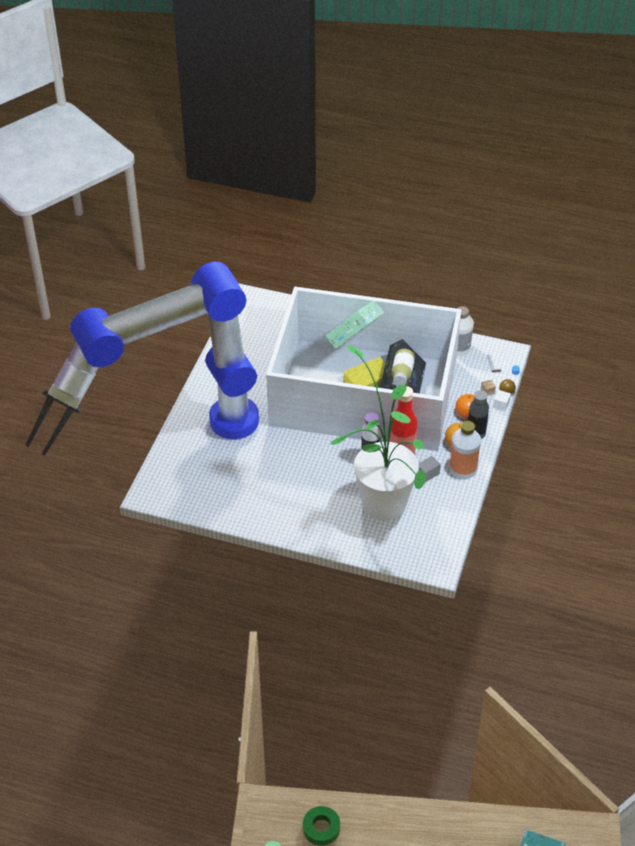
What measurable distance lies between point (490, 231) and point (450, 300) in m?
0.389

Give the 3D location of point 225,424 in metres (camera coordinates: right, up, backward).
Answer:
(-0.212, -0.003, -3.330)

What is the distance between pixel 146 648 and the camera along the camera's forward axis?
387.3 centimetres

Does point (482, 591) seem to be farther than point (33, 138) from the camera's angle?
No

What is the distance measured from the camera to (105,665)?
383.6 cm

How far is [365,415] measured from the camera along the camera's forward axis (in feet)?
10.761

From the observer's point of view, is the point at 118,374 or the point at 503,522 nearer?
the point at 503,522

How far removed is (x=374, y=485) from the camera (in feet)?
10.120

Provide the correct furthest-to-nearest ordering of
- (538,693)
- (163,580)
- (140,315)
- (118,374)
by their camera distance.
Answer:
(118,374) > (163,580) > (538,693) > (140,315)

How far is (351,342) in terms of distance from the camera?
139.04 inches

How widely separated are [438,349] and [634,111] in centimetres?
245.5

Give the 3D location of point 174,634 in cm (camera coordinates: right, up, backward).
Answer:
(-38.7, -57.0, -390.3)

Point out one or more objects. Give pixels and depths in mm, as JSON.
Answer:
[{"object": "bottle", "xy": [479, 412], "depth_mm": 3276}]

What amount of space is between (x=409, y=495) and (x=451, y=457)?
155 millimetres

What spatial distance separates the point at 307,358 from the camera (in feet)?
11.554

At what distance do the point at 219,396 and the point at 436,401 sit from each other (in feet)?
1.629

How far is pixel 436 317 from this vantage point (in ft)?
11.206

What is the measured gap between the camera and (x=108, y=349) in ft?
10.074
